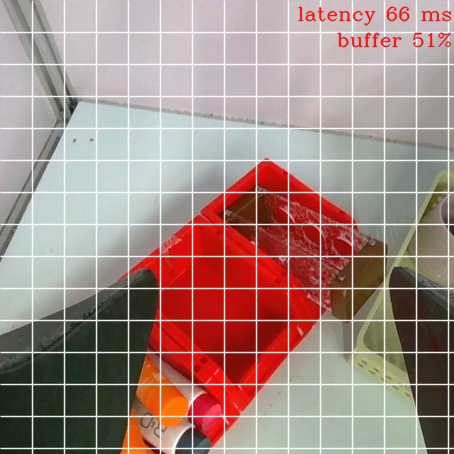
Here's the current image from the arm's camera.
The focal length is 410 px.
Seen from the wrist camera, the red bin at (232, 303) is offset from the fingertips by 5 cm to the left.
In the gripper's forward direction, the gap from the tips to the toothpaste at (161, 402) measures 3 cm.
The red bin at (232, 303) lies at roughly 50 cm from the camera.
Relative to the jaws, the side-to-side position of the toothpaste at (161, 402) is 10 cm to the left.
